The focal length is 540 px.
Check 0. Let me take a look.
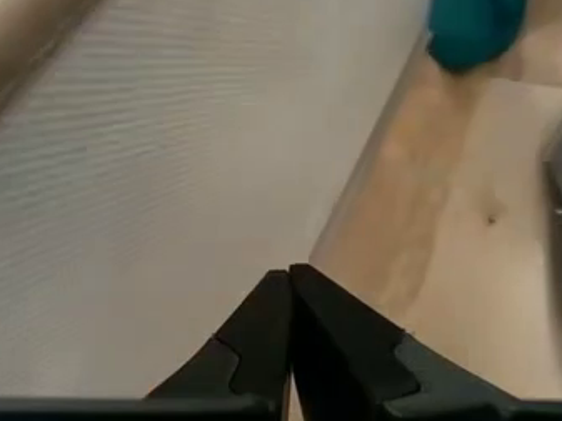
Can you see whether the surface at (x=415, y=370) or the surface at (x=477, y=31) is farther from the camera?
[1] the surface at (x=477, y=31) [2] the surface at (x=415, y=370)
[1] the surface at (x=477, y=31)
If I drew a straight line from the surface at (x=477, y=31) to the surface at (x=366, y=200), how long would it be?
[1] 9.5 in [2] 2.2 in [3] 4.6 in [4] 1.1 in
[3] 4.6 in
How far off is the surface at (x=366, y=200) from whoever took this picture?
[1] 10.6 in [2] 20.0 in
[1] 10.6 in
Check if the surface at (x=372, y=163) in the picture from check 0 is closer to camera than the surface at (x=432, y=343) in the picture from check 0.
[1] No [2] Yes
[1] No
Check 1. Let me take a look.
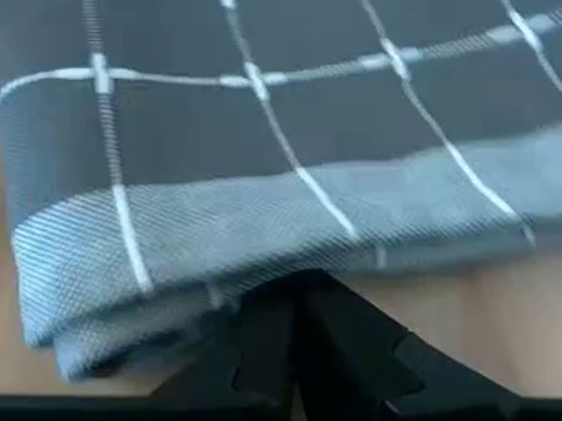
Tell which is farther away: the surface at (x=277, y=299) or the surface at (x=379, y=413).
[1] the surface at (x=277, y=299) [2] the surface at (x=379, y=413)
[1] the surface at (x=277, y=299)
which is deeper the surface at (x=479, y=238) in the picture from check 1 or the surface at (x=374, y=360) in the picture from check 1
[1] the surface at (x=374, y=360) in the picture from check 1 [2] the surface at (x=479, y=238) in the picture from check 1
[2] the surface at (x=479, y=238) in the picture from check 1
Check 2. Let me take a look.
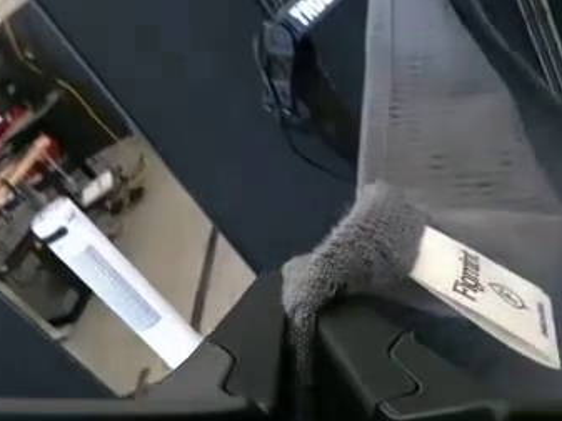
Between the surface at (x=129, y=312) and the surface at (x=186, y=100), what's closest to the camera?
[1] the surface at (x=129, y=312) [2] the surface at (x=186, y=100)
[2] the surface at (x=186, y=100)
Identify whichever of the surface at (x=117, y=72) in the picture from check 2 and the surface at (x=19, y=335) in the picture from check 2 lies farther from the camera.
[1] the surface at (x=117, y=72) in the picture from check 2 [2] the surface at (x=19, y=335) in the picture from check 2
[2] the surface at (x=19, y=335) in the picture from check 2
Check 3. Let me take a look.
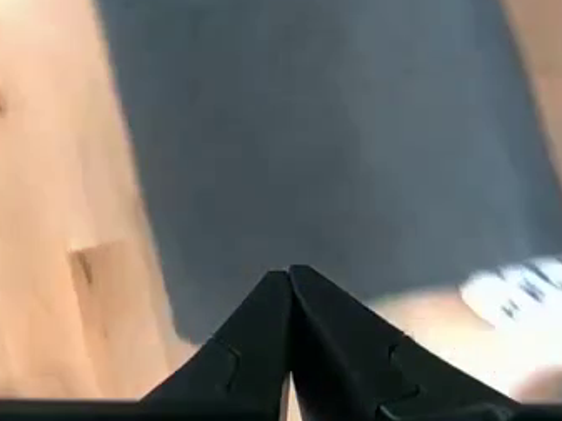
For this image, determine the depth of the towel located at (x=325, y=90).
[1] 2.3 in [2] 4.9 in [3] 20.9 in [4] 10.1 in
[4] 10.1 in
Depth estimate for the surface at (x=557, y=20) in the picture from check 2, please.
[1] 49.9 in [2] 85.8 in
[1] 49.9 in
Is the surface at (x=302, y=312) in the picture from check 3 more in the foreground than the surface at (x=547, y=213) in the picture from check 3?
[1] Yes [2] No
[1] Yes
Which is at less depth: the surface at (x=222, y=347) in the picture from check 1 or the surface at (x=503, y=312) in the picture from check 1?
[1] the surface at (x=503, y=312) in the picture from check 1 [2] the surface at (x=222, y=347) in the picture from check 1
[2] the surface at (x=222, y=347) in the picture from check 1
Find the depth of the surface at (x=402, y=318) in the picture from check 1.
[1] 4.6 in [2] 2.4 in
[1] 4.6 in
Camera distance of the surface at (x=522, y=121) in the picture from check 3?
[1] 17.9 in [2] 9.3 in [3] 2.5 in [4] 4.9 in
[2] 9.3 in
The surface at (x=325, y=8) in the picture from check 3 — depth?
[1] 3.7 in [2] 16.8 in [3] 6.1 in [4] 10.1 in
[4] 10.1 in
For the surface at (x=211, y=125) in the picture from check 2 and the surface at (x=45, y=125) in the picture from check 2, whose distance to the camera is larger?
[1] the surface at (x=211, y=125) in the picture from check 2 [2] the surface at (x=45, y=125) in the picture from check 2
[2] the surface at (x=45, y=125) in the picture from check 2
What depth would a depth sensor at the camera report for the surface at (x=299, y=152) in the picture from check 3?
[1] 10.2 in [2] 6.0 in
[1] 10.2 in
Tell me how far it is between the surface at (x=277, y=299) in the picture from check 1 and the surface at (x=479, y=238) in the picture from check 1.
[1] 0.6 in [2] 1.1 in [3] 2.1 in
[3] 2.1 in
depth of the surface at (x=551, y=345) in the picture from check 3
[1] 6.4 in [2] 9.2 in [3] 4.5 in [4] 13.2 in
[2] 9.2 in
